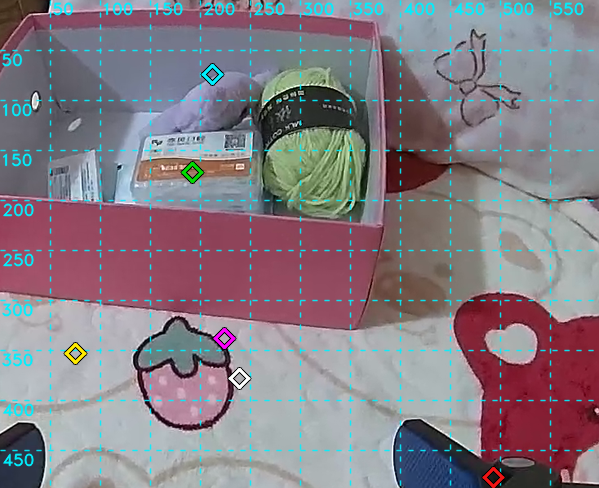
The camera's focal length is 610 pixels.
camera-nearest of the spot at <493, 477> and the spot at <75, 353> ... The spot at <493, 477>
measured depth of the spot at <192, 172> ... 16 in
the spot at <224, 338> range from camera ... 15 in
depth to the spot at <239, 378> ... 15 in
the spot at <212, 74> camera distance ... 19 in
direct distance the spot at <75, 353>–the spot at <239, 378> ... 4 in
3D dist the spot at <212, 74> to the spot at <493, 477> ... 17 in
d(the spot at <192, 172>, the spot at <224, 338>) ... 4 in
